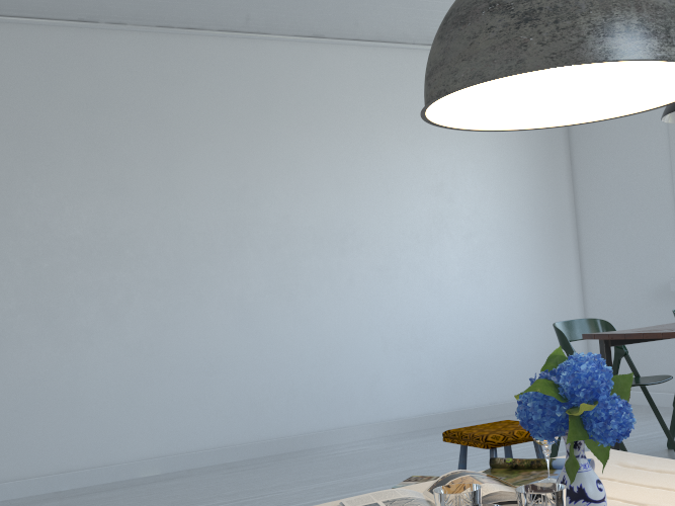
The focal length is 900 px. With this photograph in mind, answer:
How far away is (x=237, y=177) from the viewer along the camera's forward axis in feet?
25.8

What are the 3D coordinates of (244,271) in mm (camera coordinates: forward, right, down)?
(7810, -796, 165)

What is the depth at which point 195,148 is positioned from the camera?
7.74 meters

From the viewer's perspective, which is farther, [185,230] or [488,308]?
[488,308]

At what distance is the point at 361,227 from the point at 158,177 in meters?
1.89

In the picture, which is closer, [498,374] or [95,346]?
[95,346]

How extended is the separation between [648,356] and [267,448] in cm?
375

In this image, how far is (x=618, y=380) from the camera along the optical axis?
5.91 feet

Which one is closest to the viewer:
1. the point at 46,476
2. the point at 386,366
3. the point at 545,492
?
the point at 545,492

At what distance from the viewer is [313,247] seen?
26.5ft

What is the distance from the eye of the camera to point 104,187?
740 cm

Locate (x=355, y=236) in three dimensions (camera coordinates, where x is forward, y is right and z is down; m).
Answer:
(8.28, 0.17, -0.15)

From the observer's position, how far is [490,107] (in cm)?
212

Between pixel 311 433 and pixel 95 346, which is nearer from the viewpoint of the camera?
pixel 95 346

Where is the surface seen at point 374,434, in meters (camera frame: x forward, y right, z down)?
(8.14, 0.34, 1.66)

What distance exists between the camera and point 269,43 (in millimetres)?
8107

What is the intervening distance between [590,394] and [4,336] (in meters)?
6.07

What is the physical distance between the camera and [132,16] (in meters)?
7.41

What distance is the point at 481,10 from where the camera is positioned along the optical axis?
1684 mm

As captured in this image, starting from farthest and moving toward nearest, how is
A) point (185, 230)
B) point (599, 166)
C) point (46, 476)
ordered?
point (599, 166)
point (185, 230)
point (46, 476)

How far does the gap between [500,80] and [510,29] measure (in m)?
0.51

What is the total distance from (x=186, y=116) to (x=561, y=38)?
6.42 meters

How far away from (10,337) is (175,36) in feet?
9.21
